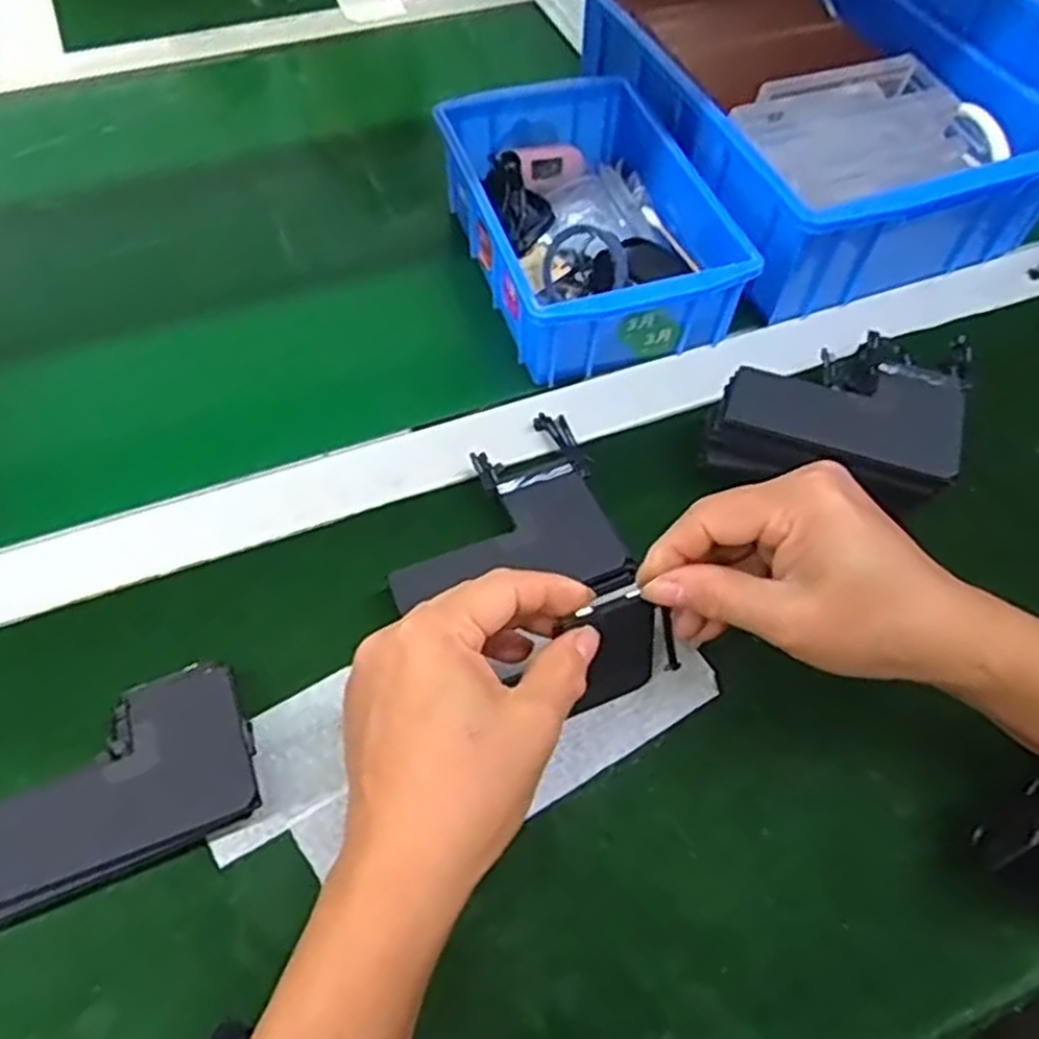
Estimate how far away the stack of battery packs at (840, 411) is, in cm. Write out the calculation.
Endpoints: (713, 412), (964, 434)
Real size ≈ 13.3 cm
Size in pixels = sqrt((964 - 713)^2 + (434 - 412)^2) = 252 px
Focal length ≈ 820 px
Depth = focal length * real size / size in pixels = 820 * 13.3 / 252 = 43.3 cm
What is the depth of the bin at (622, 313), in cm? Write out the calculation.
Endpoints: (536, 84), (660, 357)
Real size ≈ 18.4 cm
Size in pixels = sqrt((660 - 536)^2 + (357 - 84)^2) = 300 px
Depth = focal length * real size / size in pixels = 820 * 18.4 / 300 = 50.3 cm
